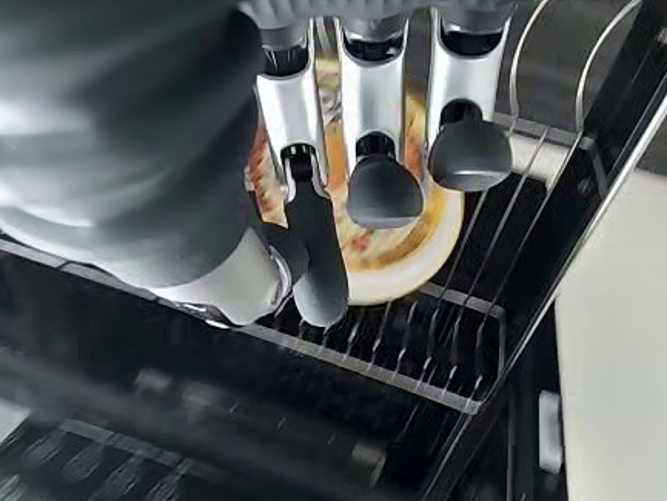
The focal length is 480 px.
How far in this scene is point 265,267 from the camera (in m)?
0.10

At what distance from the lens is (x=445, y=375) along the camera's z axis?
0.38 m

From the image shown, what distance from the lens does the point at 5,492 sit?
0.26 metres

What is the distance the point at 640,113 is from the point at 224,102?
1.009ft

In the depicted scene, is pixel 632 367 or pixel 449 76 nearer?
pixel 449 76

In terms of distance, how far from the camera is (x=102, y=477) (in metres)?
0.28

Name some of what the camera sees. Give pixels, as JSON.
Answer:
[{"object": "plate", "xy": [410, 258]}]

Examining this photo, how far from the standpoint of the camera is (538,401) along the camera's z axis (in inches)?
14.50

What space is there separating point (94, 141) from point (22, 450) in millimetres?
295

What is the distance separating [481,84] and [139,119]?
0.337ft

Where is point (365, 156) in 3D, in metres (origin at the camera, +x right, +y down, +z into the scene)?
(0.010, -0.029, 0.149)

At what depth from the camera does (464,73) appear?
5.03 inches

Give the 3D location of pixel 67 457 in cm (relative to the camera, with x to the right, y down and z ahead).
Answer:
(-14.7, 11.4, 28.0)

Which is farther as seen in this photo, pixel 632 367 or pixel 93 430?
pixel 632 367

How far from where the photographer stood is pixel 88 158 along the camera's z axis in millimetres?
52

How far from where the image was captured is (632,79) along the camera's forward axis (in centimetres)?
30.6

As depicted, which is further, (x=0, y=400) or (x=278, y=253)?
(x=0, y=400)

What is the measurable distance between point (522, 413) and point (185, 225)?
0.36 m
